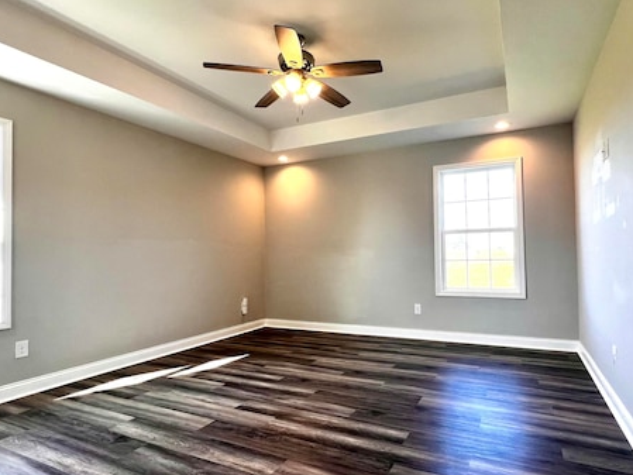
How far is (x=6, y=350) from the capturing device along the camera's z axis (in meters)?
3.15

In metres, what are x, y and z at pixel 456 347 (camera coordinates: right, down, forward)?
(1.60, 1.25, 4.00)

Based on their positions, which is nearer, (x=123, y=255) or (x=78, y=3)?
(x=78, y=3)

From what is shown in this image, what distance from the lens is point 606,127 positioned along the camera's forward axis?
223 centimetres

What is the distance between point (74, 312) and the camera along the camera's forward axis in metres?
3.57

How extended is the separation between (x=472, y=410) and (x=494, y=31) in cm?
274

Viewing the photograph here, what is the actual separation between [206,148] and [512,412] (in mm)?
4348

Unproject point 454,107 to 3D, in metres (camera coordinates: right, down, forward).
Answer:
(1.49, -1.37, 3.82)

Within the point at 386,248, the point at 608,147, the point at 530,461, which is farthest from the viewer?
the point at 386,248

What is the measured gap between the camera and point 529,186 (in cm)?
394

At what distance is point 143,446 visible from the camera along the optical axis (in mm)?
2199

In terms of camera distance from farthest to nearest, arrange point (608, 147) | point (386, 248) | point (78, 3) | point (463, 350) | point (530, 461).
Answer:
1. point (386, 248)
2. point (463, 350)
3. point (78, 3)
4. point (608, 147)
5. point (530, 461)

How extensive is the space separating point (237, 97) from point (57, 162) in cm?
173

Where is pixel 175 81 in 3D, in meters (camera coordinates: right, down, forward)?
(-1.31, -1.49, 3.76)

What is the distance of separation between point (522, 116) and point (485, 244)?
1463 millimetres

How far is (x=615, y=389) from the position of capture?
217cm

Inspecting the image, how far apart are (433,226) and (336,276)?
1523mm

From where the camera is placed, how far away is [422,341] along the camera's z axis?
435 centimetres

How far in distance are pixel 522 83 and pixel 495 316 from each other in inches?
98.3

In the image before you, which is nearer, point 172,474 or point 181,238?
point 172,474

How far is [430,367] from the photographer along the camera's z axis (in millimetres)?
3356

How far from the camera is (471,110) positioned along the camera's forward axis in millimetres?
3728

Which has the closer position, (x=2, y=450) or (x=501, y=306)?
(x=2, y=450)
